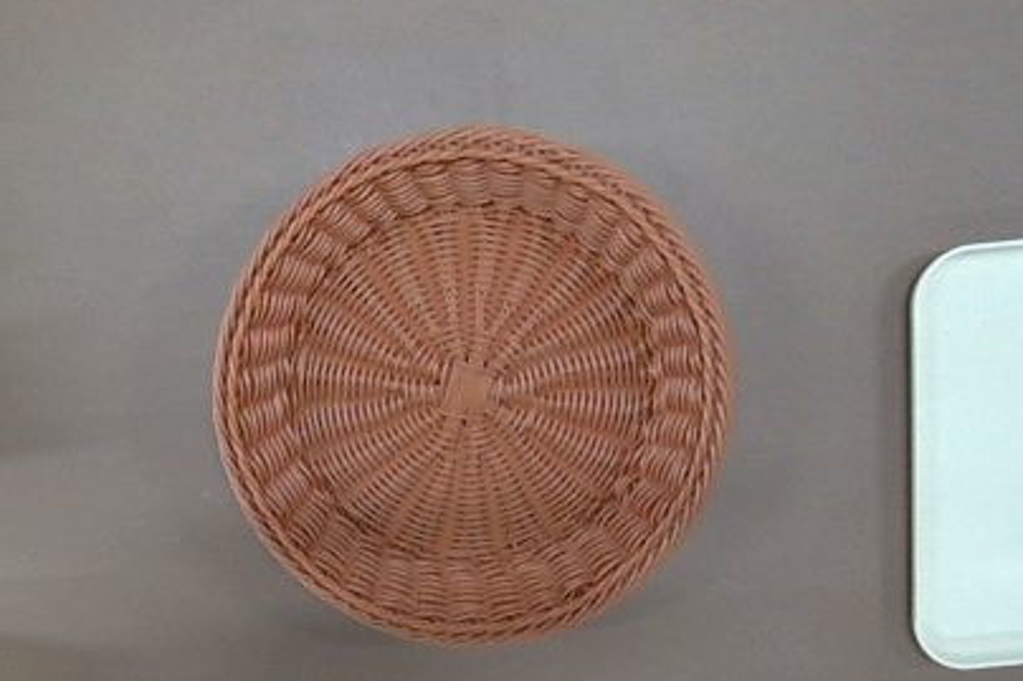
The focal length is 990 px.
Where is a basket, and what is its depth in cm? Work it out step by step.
Location: (472, 393)
Edges: (216, 386), (730, 386)
Span in the image = 730 − 216 = 514 px
Physical span ≈ 28.9 cm
Distance from the camera = focal length × physical span / span in the image = 990 × 28.9 / 514 = 55.7 cm
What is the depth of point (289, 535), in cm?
58.5
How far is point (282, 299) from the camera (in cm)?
56.7
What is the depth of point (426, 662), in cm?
64.7
